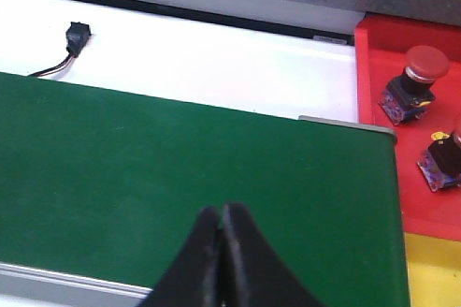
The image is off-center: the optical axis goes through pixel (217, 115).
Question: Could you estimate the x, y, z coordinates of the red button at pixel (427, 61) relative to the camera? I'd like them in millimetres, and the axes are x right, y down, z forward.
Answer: (182, -47, 403)

